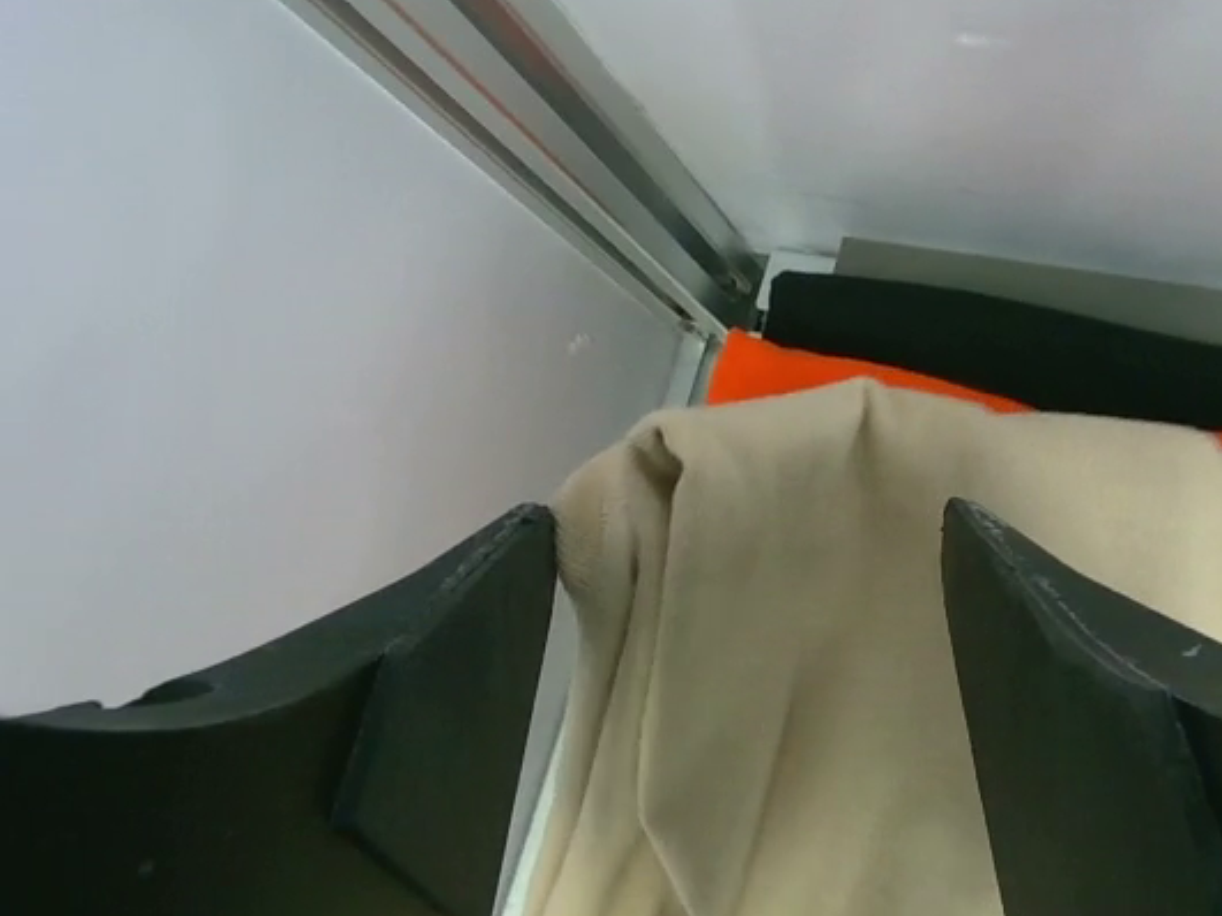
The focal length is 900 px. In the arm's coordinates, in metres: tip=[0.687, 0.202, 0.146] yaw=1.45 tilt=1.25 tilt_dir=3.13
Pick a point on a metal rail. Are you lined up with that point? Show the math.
Metal rail: pixel (521, 109)
Going straight down, the gripper lands at: (786, 553)
Offset right in the image ~ -0.057 m
Offset up in the image ~ 0.104 m
Image right, in the arm's axes = (cos(yaw), sin(yaw)) = (cos(1.45), sin(1.45)) = (0.121, 0.993)
Image up, in the arm's axes = (-sin(yaw), cos(yaw)) = (-0.993, 0.121)
Move = offset right * image right + offset up * image up = -0.057 * (0.121, 0.993) + 0.104 * (-0.993, 0.121) = (-0.110, -0.044) m
Goal = tip + move = (0.687, 0.202) + (-0.110, -0.044) = (0.577, 0.158) m
Distance to move = sqrt((-0.110)**2 + (-0.044)**2) = 0.118 m
Lined up (within 0.02 m)? 0.118 >= 0.02, so no
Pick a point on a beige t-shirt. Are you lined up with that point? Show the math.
Beige t-shirt: pixel (912, 661)
Going straight down, the gripper lands at: (786, 553)
Offset right in the image ~ 0.021 m
Offset up in the image ~ -0.020 m
Image right, in the arm's axes = (cos(yaw), sin(yaw)) = (cos(1.45), sin(1.45)) = (0.121, 0.993)
Image up, in the arm's axes = (-sin(yaw), cos(yaw)) = (-0.993, 0.121)
Move = offset right * image right + offset up * image up = 0.021 * (0.121, 0.993) + (-0.020) * (-0.993, 0.121) = (0.022, 0.018) m
Goal = tip + move = (0.687, 0.202) + (0.022, 0.018) = (0.709, 0.220) m
Distance to move = sqrt(0.022**2 + 0.018**2) = 0.028 m
Lined up (within 0.02 m)? 0.028 >= 0.02, so no
